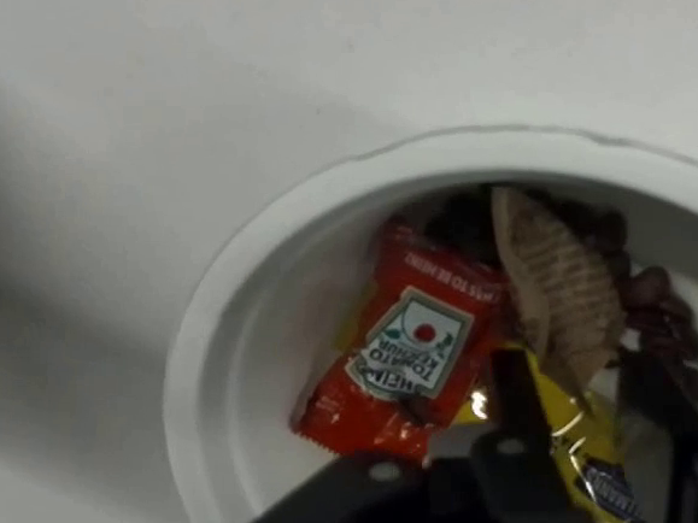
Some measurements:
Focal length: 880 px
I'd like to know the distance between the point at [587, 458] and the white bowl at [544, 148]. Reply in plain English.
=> The real-world distance between the point at [587, 458] and the white bowl at [544, 148] is approximately 84 mm.
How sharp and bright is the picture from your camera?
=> The picture is rather soft and dim, with dark shadows inside the bowl.
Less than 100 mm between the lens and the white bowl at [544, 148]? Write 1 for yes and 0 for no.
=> 0
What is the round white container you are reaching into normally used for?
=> holding or serving food
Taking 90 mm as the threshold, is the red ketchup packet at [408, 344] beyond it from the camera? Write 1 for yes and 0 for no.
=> 1
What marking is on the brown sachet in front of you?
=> lines of small printed text
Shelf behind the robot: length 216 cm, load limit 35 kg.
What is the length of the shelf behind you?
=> 216 cm
